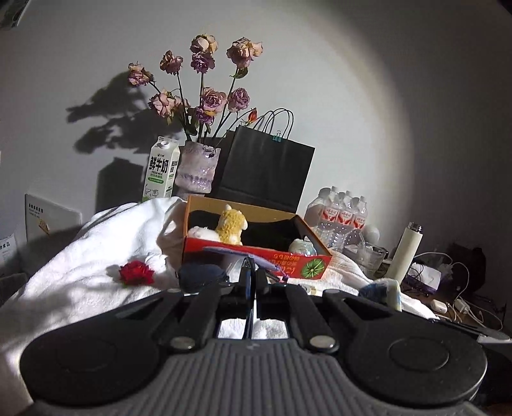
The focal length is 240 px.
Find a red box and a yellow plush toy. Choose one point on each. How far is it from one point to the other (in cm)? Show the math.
Red box: at (299, 266), depth ≈ 50.0 cm
Yellow plush toy: at (232, 221), depth ≈ 49.0 cm
Offset across the image ≈ 17.3 cm
Depth offset = 50.0 − 49.0 = 1.0 cm
Total distance = √(offset across the image² + depth offset²) = √(17.3² + 1.0²) = 17.3 cm
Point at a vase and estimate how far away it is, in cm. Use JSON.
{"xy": [200, 159], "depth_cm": 67.9}
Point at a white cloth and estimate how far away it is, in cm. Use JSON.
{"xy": [77, 286], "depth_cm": 26.3}
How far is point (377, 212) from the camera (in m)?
0.864
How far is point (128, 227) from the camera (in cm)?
43.2
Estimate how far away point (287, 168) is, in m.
0.712
